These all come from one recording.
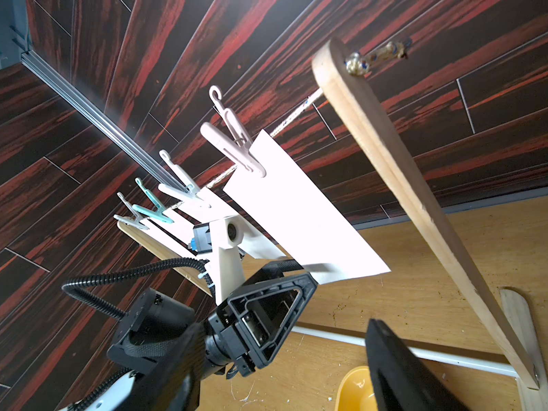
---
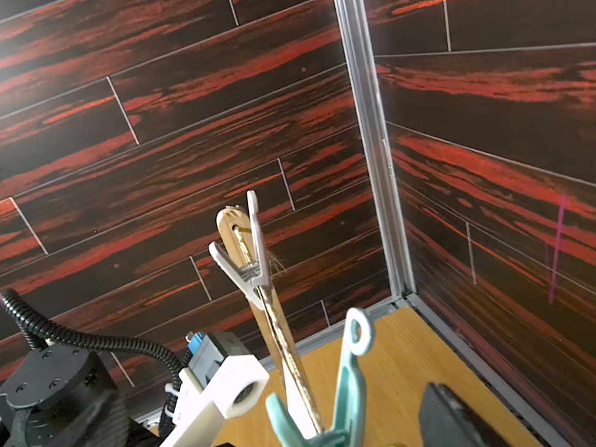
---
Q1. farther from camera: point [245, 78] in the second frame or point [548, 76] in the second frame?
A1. Point [245, 78] in the second frame is further away.

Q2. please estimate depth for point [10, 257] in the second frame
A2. Approximately 23.5 inches.

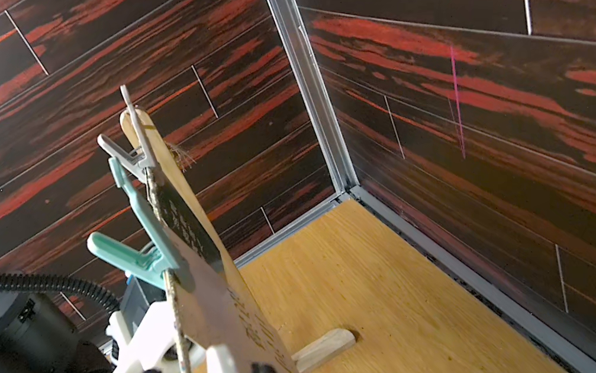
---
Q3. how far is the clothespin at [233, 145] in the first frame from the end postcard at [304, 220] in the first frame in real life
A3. roughly 3.5 inches

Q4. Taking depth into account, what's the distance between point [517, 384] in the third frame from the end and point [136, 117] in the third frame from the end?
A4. About 39.8 inches.

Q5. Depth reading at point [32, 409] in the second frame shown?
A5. 8.7 inches, roughly.

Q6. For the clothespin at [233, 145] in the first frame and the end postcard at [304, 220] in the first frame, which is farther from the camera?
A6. The end postcard, by depth.

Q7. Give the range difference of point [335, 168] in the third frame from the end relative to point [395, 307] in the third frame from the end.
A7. Point [335, 168] in the third frame from the end is 4.6 inches farther back.

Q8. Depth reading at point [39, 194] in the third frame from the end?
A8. 27.5 inches, roughly.

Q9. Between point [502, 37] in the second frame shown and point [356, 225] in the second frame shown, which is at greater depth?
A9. Point [356, 225] in the second frame shown, it's more distant.

